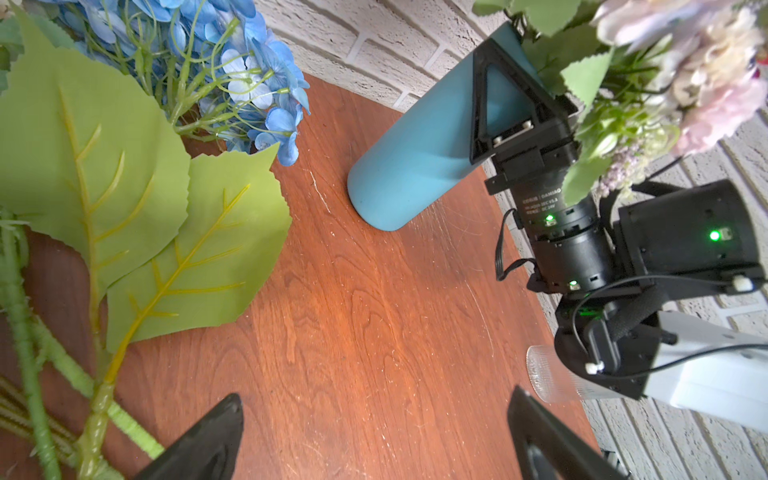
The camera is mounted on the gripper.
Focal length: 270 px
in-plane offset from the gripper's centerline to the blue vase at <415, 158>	right: 41 millimetres, then up: 44 millimetres
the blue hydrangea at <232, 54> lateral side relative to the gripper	left
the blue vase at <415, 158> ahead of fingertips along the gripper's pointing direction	216 millimetres
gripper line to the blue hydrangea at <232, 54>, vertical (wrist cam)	up: 122 millimetres
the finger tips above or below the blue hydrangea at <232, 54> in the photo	below
